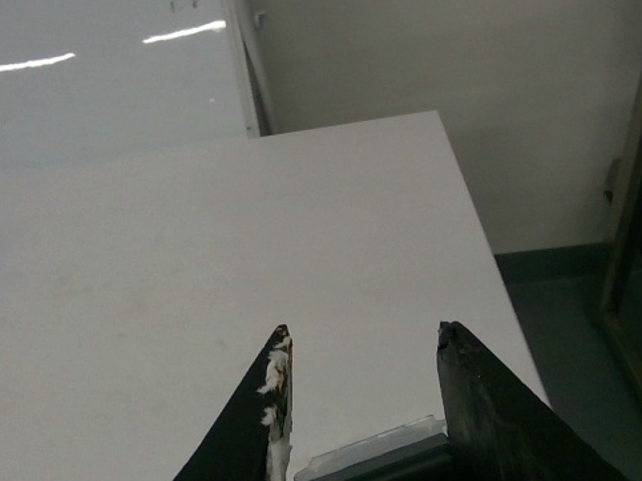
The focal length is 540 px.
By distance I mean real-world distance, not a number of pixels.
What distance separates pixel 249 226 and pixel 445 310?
0.241 metres

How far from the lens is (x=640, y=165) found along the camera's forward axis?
3.081ft

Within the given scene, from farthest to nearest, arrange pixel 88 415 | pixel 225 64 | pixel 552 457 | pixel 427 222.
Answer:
pixel 225 64 → pixel 427 222 → pixel 88 415 → pixel 552 457

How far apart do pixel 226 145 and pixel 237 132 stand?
3.2 cm

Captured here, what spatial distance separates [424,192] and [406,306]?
16.8 centimetres

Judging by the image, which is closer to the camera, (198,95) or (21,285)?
(21,285)

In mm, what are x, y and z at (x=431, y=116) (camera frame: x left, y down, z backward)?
(-147, -166, -700)

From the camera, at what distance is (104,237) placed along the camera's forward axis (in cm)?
62.3

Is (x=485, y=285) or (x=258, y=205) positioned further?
(x=258, y=205)

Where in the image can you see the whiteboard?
(45,25)

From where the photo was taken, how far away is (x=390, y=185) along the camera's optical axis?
0.609m

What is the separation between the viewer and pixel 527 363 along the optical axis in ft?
1.343

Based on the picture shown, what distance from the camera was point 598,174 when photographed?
1.169 m

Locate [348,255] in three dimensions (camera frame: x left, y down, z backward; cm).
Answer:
(-2.8, 1.5, -53.4)

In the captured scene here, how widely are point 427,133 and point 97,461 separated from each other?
0.508 meters

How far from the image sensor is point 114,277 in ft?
1.860

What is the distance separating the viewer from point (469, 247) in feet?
1.693

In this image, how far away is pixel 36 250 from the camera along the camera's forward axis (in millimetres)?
622
